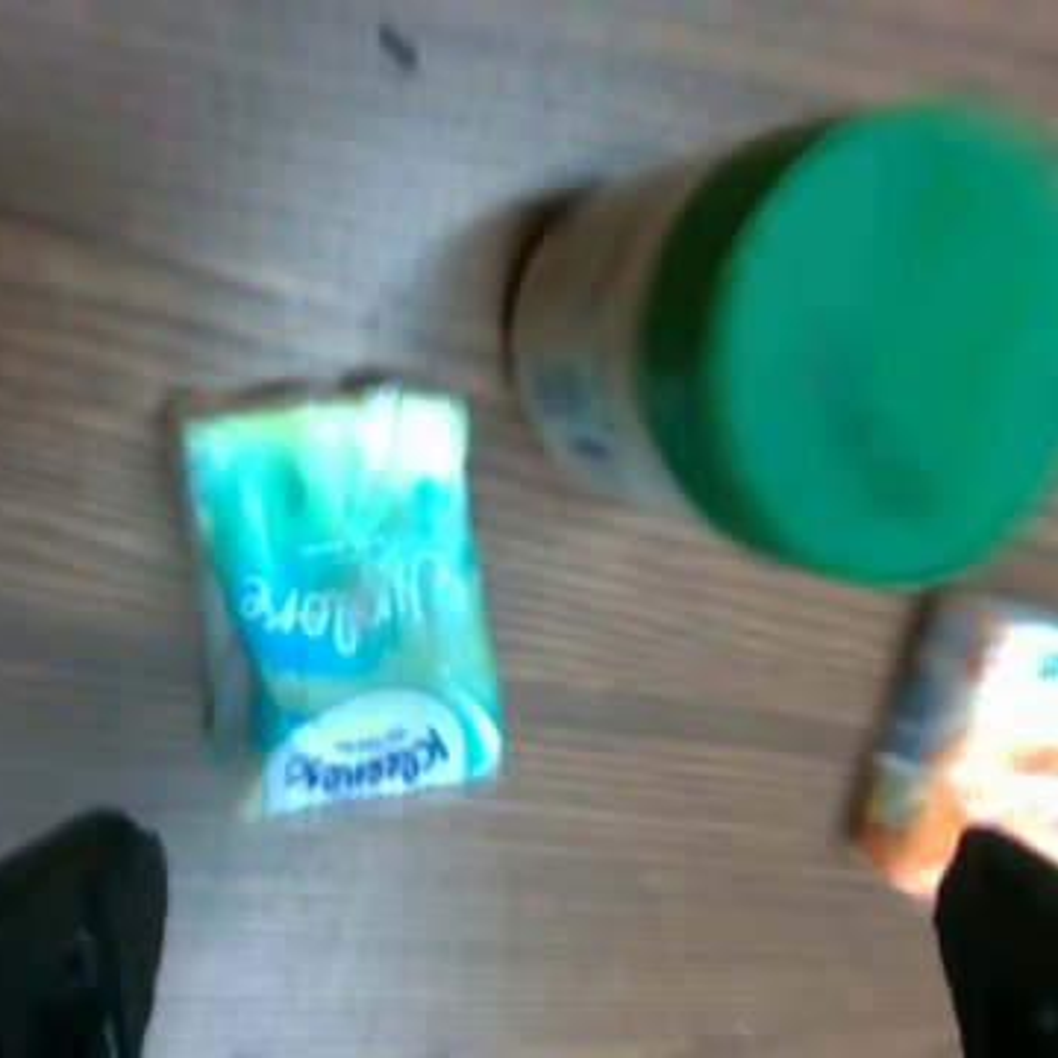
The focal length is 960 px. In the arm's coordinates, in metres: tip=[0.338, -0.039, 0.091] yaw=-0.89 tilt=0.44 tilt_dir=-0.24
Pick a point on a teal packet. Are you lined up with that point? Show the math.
Teal packet: pixel (357, 715)
Where the gripper would land: (387, 645)
Offset right in the image ≈ -0.006 m
Offset up in the image ≈ -0.012 m
Image right, in the arm's axes = (cos(yaw), sin(yaw)) = (cos(-0.89), sin(-0.89)) = (0.629, -0.777)
Image up, in the arm's axes = (-sin(yaw), cos(yaw)) = (0.777, 0.629)
Move = offset right × image right + offset up × image up = -0.006 × (0.629, -0.777) + (-0.012) × (0.777, 0.629) = (-0.013, -0.003) m
Target = tip + move = (0.338, -0.039) + (-0.013, -0.003) = (0.325, -0.042) m
Distance to move = √((-0.013)² + (-0.003)²) = 0.013 m
Lined up (within 0.02 m)? 0.013 < 0.02, so yes
